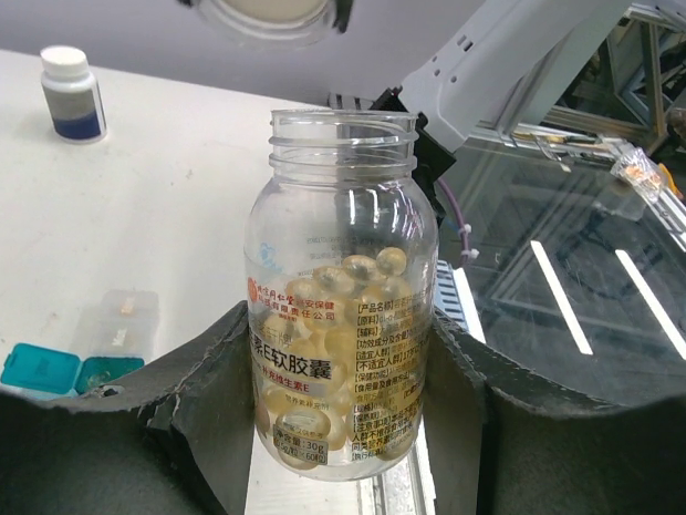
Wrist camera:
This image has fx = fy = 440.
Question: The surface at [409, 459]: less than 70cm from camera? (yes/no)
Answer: yes

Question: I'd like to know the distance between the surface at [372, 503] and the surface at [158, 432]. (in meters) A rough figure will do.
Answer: approx. 0.27m

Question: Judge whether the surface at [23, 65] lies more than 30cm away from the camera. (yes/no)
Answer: yes

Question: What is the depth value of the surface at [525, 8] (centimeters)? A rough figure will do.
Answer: approx. 30cm

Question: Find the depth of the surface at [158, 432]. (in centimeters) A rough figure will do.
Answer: approx. 6cm

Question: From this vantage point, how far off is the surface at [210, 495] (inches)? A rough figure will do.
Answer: approx. 3in

